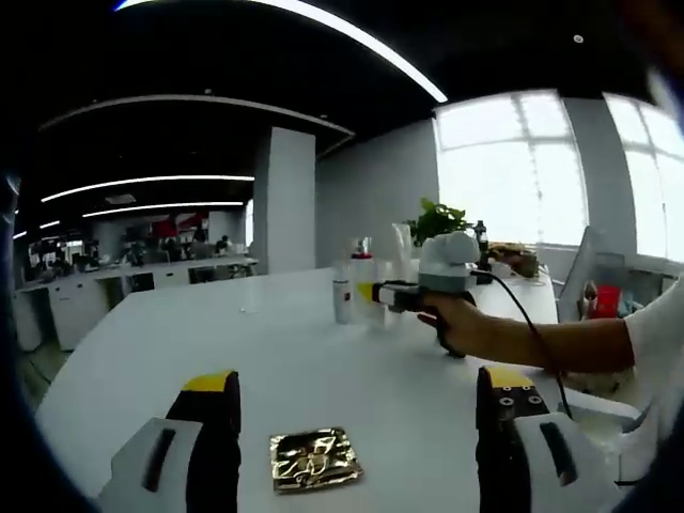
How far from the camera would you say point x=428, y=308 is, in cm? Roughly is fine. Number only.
28
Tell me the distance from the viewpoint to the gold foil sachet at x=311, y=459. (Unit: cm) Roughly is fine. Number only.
12
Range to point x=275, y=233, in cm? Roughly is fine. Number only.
277
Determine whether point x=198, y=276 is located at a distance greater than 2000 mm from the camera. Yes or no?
yes
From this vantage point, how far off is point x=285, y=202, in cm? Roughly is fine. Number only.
281
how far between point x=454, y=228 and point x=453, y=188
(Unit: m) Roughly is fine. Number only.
1.61
